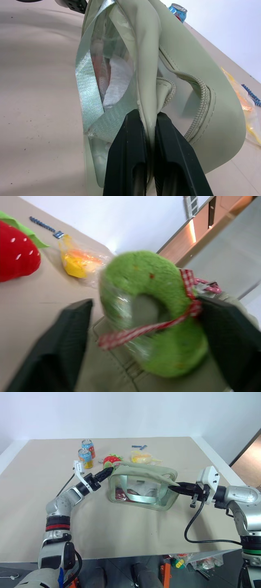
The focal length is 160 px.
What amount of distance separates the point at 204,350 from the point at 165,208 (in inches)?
38.44

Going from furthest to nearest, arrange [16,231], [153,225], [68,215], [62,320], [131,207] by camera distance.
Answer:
[153,225]
[131,207]
[68,215]
[16,231]
[62,320]

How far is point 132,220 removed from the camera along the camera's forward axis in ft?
2.653

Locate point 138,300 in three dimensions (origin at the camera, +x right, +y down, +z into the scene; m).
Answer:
(0.004, 0.004, 0.101)

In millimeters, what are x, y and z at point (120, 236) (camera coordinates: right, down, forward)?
(-57, -295, 836)

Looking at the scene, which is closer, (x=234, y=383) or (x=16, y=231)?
(x=234, y=383)

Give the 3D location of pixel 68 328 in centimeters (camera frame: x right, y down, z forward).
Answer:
(-2.6, 1.4, 6.6)

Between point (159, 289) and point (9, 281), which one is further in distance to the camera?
point (9, 281)

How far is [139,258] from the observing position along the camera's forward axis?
10.3 cm

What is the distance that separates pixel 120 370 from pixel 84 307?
0.165ft

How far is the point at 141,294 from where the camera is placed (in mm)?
102

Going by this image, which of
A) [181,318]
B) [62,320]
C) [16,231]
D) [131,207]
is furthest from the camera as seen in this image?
[131,207]

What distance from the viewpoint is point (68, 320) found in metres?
0.070

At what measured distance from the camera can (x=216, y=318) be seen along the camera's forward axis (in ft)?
0.260

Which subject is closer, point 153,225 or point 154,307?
point 154,307

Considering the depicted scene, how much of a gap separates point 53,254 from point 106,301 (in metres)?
0.278

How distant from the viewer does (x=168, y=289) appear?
0.324 ft

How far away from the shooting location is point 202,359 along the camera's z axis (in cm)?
9.1

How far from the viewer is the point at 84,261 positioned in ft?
0.977

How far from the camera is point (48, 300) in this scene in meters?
0.215

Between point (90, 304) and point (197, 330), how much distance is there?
2.62 inches

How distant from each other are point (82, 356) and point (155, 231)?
103.9 centimetres
